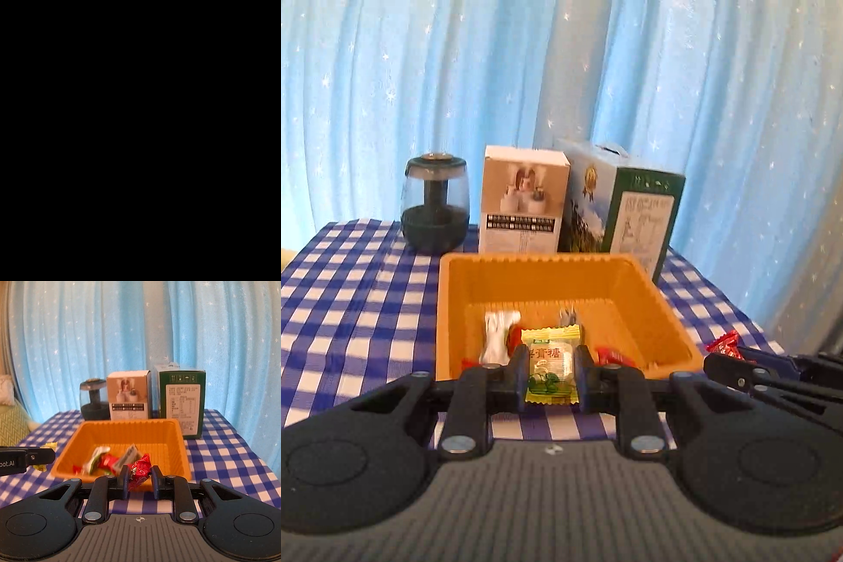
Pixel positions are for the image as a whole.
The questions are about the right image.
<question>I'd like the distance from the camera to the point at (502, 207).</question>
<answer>19.4 in</answer>
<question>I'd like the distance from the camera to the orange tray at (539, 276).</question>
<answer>17.3 in</answer>
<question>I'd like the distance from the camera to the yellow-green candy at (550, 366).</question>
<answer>5.6 in</answer>
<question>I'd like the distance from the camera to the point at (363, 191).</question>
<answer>30.9 in</answer>
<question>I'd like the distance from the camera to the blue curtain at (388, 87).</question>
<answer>24.7 in</answer>
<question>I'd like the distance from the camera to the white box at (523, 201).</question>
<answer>19.5 in</answer>
